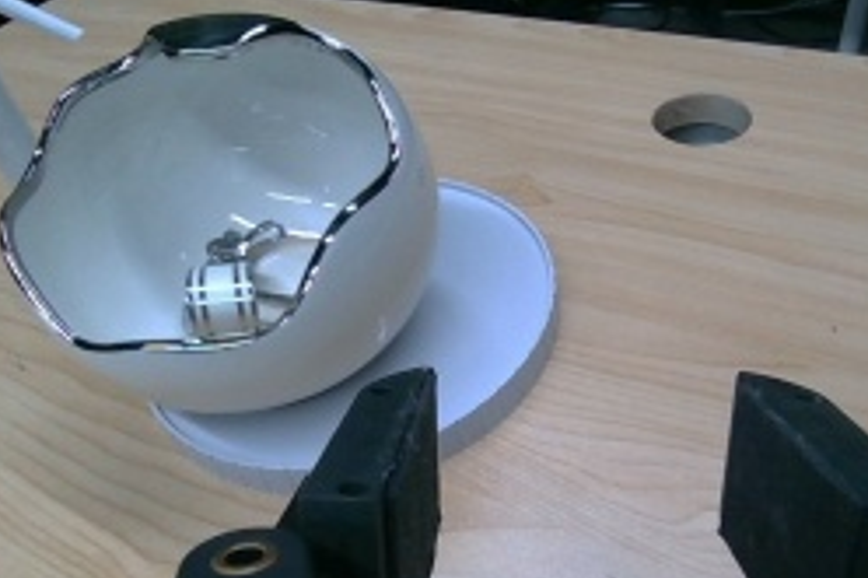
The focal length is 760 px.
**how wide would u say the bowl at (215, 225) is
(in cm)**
Close to 12.5 centimeters.

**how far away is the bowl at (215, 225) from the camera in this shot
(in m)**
The depth is 0.295 meters.

